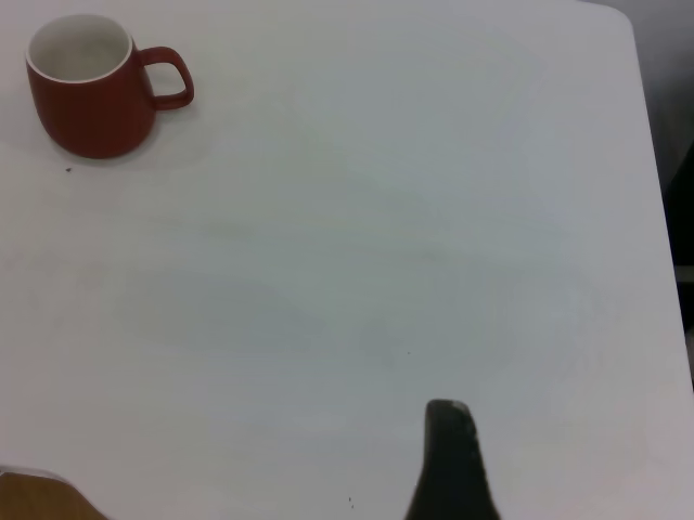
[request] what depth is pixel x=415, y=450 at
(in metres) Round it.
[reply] 0.46 m
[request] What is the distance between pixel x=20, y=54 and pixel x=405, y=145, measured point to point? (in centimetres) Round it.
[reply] 37 cm
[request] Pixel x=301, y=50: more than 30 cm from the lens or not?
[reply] yes
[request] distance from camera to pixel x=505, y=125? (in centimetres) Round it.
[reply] 62 cm
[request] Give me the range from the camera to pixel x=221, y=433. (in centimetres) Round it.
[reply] 46 cm
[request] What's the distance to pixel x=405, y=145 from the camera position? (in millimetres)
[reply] 602 mm
